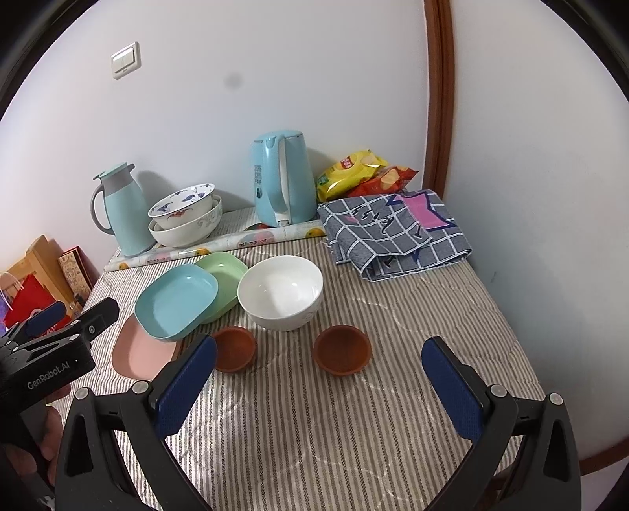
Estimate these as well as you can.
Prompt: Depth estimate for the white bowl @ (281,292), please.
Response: ~382 mm

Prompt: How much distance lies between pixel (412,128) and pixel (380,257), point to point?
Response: ~428 mm

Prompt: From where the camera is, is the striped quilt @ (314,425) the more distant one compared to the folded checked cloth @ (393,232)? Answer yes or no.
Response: no

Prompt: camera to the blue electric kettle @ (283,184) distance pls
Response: ~441 mm

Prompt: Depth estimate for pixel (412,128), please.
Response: ~563 mm

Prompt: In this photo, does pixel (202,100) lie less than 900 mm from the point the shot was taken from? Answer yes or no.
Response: yes

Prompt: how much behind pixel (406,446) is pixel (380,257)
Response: ~211 mm

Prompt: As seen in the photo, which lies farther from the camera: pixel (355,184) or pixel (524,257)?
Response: pixel (355,184)

